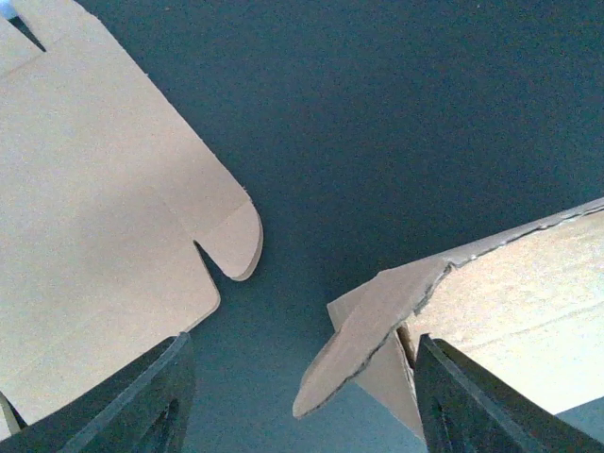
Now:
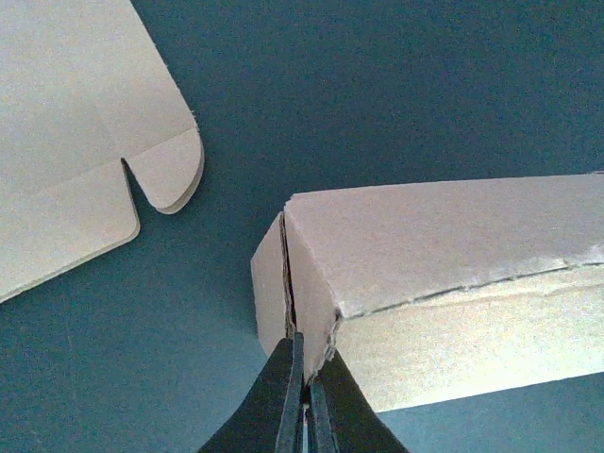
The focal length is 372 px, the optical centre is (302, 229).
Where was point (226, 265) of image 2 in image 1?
[301, 316]
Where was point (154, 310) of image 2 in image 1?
[246, 369]
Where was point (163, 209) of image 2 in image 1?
[237, 277]
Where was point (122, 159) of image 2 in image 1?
[194, 241]
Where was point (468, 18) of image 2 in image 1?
[470, 38]
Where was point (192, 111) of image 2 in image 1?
[242, 185]
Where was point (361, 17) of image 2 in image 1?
[371, 65]
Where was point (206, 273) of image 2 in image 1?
[285, 326]
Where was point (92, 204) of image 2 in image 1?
[176, 285]
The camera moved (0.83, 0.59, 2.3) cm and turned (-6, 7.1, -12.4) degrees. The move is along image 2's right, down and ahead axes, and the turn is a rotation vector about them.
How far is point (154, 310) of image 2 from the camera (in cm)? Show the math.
Same point in image 1: (246, 369)
Lens distortion: small
Without the rotation = (246, 369) rotated by (6, -7.1, 12.4) degrees = (176, 310)
Parallax in x = 176 - 154 = 22 px
Pixels from centre = 176 - 302 = -126 px
Depth = (focal length * move right - pixels from centre * move ahead) / parallax = (372 * 0.83 - (-126) * 2.3) / 22 = (308.76 - (-289.8)) / 22 = 598.56 / 22 = 27.2 cm
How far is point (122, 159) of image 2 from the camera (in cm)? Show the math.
Same point in image 1: (194, 241)
Lens distortion: small
Without the rotation = (194, 241) rotated by (6, -7.1, 12.4) degrees = (146, 172)
Parallax in x = 146 - 122 = 24 px
Pixels from centre = 146 - 302 = -156 px
Depth = (focal length * move right - pixels from centre * move ahead) / parallax = (372 * 0.83 - (-156) * 2.3) / 24 = (308.76 - (-358.8)) / 24 = 667.56 / 24 = 27.8 cm
